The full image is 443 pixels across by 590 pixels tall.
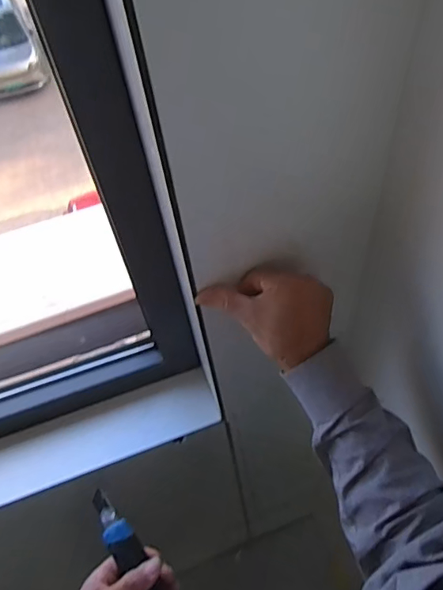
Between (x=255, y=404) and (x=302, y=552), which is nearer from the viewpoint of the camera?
(x=255, y=404)

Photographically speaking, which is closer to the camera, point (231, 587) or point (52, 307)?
point (52, 307)

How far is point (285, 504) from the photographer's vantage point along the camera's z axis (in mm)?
1288

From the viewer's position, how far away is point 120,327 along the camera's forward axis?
955 mm

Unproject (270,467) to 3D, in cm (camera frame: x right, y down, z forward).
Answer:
(12.6, 42.7, 121.7)

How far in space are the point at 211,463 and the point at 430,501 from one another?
81.8cm

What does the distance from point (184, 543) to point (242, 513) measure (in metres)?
0.16

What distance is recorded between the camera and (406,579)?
39.5cm

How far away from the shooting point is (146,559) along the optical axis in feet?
1.72

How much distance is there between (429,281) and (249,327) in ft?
1.03

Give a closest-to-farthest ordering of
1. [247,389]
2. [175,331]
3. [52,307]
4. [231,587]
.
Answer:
1. [175,331]
2. [52,307]
3. [247,389]
4. [231,587]

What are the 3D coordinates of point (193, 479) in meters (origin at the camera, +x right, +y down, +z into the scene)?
(-0.062, 0.430, 1.162)

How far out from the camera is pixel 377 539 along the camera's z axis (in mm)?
431

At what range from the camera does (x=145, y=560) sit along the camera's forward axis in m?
0.52

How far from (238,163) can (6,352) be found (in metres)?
0.57

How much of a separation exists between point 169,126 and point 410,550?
543 millimetres

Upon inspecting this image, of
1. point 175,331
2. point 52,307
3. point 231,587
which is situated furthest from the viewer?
point 231,587

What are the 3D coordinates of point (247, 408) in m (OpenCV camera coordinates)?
(0.062, 0.258, 1.119)

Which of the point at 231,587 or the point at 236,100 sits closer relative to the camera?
the point at 236,100

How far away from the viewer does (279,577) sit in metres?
1.32

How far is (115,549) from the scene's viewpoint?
541 millimetres

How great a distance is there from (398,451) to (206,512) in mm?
864

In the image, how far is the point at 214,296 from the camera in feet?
1.59
